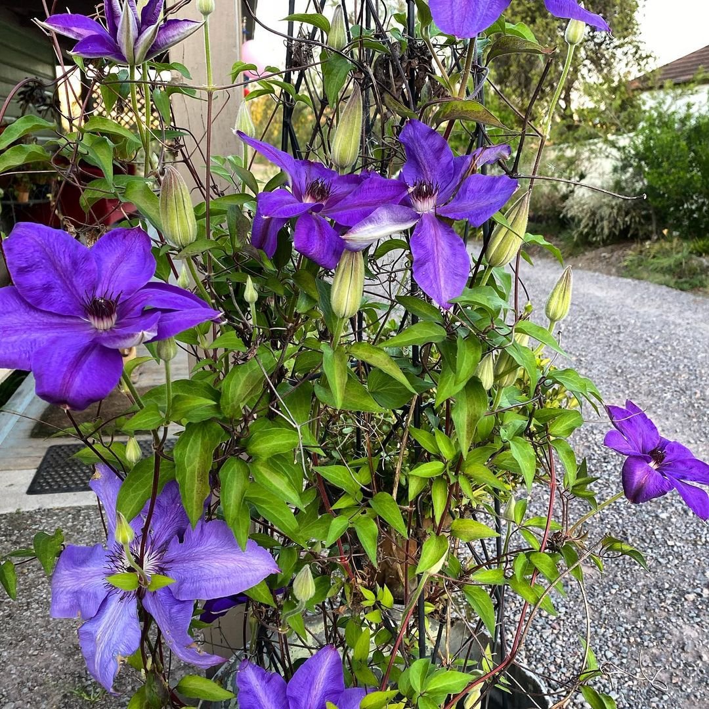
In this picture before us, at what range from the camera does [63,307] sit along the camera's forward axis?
0.46 meters

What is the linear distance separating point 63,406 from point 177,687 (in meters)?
0.41

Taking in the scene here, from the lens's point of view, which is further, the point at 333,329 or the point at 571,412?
the point at 571,412

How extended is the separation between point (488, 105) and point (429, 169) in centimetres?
875

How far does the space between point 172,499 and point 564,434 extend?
1.45ft

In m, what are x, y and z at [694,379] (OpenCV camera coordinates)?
(2.12, 0.15, 3.82)

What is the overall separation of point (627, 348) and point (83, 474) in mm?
3687

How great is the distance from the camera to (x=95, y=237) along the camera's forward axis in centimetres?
99

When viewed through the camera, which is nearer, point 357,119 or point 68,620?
point 357,119

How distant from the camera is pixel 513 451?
644mm

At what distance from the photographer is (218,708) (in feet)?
3.03

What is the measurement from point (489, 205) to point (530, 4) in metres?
11.7

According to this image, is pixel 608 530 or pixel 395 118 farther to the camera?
pixel 608 530

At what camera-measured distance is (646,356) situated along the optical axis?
4.23 m

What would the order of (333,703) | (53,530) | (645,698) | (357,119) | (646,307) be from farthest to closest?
(646,307)
(53,530)
(645,698)
(333,703)
(357,119)

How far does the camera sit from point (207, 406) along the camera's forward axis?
545 millimetres

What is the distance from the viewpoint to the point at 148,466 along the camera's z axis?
577mm

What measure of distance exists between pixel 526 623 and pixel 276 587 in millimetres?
319

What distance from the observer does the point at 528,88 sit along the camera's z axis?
10.5 metres

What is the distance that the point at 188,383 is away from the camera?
57 cm

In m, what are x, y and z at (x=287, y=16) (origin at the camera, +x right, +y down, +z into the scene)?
(-0.07, -0.34, 0.62)

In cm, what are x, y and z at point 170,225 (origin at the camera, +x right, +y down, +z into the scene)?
(-16, -11, 52)

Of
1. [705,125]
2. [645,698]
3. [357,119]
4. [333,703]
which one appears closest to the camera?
[357,119]
